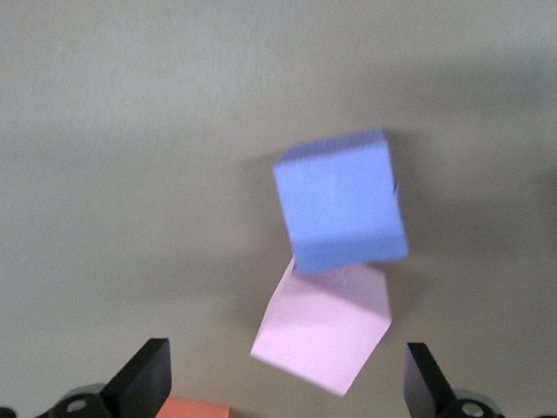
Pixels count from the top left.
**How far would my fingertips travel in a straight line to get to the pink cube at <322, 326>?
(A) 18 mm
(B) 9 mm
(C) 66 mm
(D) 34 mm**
C

